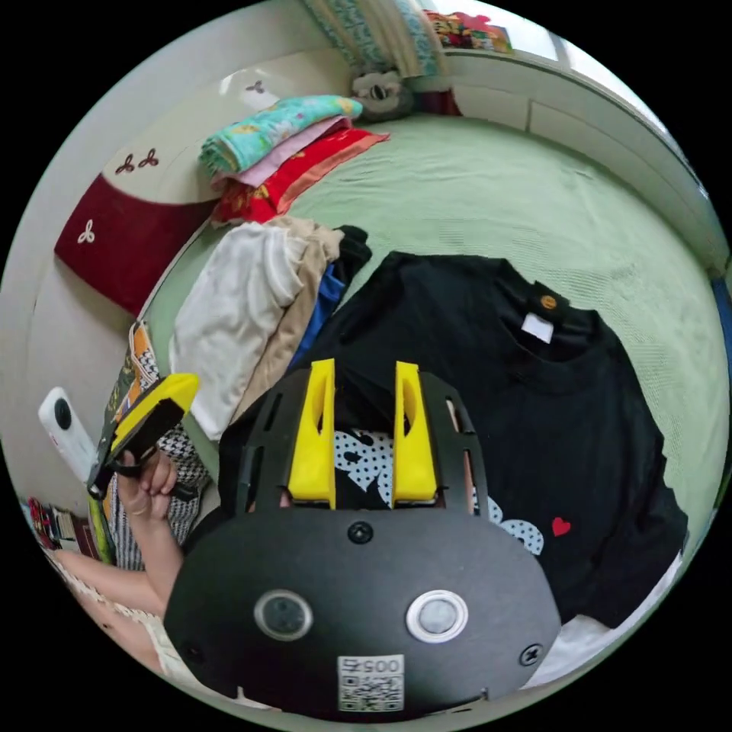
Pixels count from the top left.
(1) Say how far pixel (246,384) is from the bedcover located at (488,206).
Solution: 52.1 centimetres
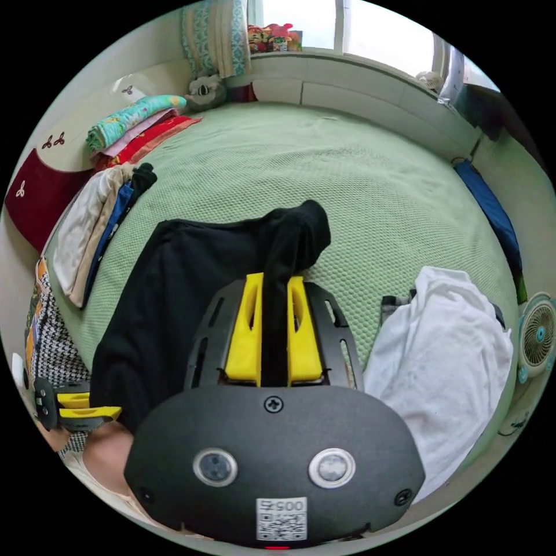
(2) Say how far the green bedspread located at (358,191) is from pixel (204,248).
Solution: 30.5 centimetres
